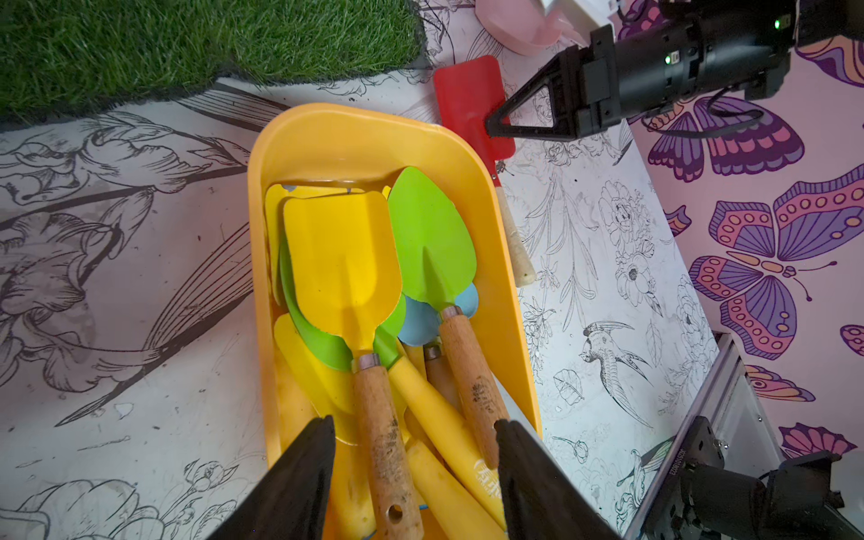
> If I nudge the gripper to the left, will it move away from the yellow box at [322, 145]? Format: JSON
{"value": false}
> Say the green blade at [436, 254] slides left. Does it end up farther from the gripper? Format: JSON
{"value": false}
> In the image, is the yellow box at [322, 145] down or up with respect to the green blade at [436, 254]? Format: JSON
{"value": "up"}
